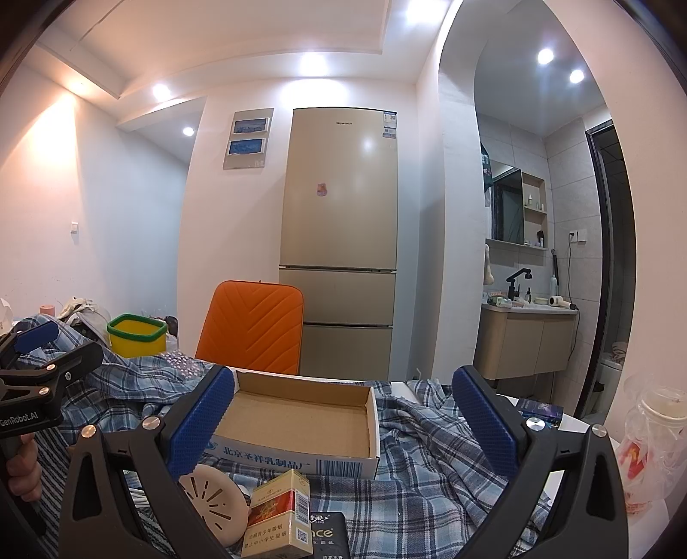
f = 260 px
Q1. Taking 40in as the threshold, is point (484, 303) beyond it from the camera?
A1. Yes.

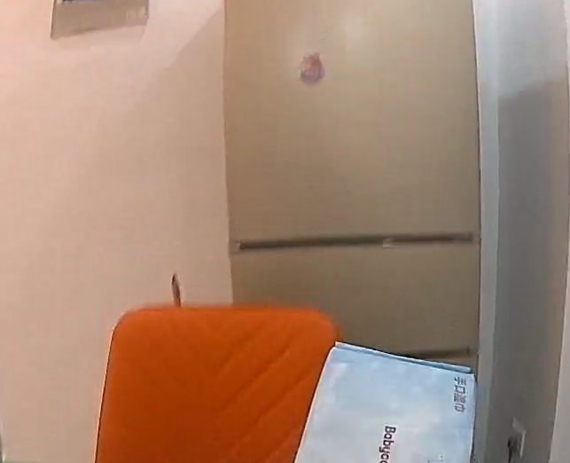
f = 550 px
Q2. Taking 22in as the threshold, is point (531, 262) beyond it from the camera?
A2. Yes.

